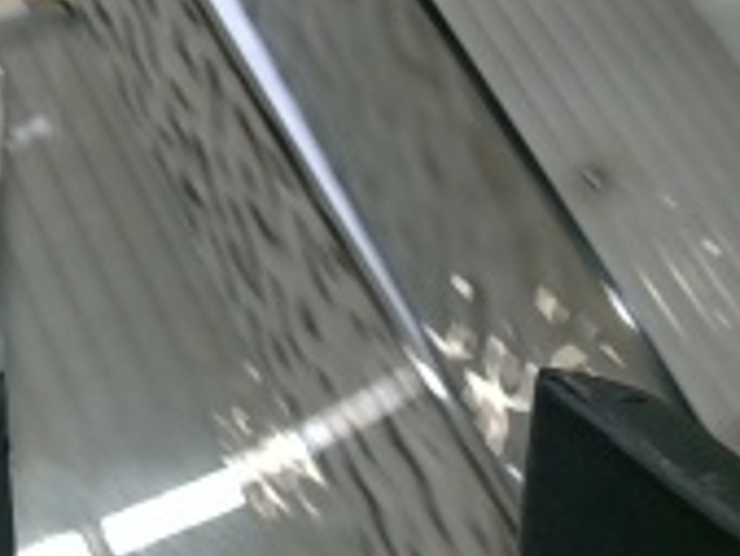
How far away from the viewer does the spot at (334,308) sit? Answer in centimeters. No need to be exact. That's 20 centimeters.
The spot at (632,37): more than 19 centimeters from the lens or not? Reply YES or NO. YES.
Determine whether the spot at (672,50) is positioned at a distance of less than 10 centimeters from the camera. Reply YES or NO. NO.
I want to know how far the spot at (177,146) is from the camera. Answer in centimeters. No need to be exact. 25 centimeters, roughly.
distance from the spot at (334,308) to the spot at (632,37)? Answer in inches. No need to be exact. About 8 inches, straight-line.
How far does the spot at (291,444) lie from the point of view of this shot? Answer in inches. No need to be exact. 9 inches or so.
